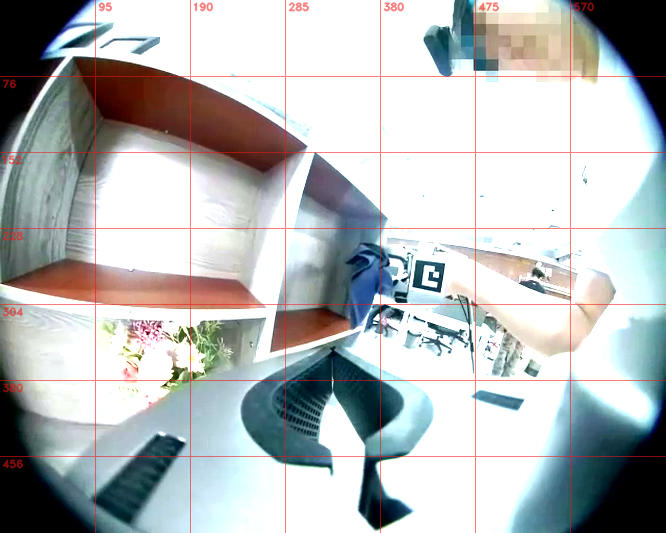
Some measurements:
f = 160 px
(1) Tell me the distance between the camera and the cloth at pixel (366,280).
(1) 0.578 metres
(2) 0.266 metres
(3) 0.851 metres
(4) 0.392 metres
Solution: 2
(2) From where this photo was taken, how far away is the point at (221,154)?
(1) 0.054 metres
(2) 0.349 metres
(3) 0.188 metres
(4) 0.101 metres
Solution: 3
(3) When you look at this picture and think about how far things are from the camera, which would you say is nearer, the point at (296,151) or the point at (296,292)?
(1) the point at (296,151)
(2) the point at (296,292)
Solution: 1
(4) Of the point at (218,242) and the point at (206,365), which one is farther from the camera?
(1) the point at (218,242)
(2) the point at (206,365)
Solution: 1
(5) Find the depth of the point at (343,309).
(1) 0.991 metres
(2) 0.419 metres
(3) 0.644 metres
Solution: 2
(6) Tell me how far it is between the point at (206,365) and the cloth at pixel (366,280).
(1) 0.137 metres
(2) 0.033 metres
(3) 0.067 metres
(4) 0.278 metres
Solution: 4
